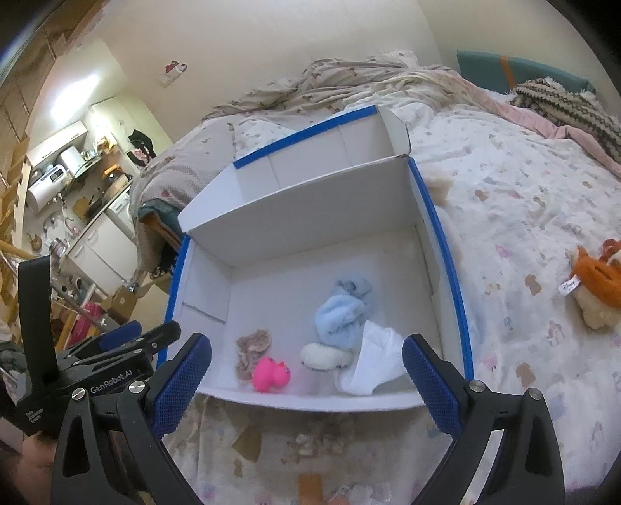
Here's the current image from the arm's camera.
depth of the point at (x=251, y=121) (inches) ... 37.7
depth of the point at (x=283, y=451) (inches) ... 9.0
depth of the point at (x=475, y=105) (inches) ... 22.5
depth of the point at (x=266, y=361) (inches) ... 11.2
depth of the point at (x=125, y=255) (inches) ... 86.0
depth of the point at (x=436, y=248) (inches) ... 7.1
